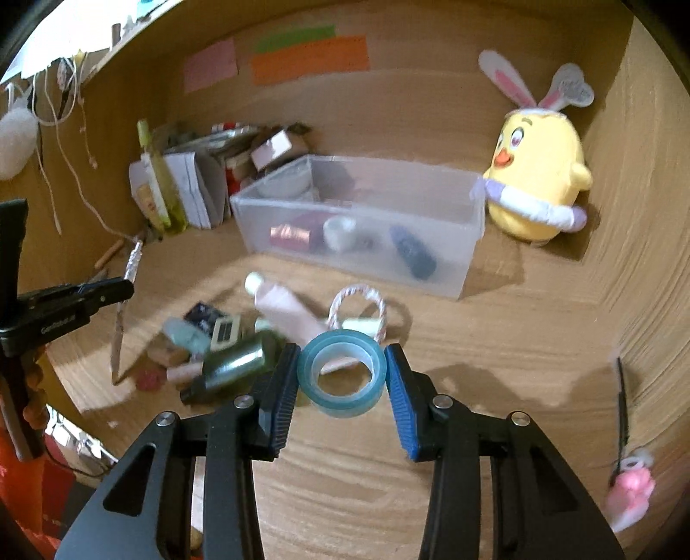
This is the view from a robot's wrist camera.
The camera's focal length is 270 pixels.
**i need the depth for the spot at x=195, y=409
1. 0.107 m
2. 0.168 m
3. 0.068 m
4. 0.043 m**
2.

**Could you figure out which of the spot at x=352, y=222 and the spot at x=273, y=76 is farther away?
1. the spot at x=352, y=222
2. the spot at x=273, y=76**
2.

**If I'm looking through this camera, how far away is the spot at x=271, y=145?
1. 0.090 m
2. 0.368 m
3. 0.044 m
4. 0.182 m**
2.

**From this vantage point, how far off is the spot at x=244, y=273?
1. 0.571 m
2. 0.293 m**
2.

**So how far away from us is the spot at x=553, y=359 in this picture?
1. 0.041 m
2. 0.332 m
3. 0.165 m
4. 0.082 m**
3.

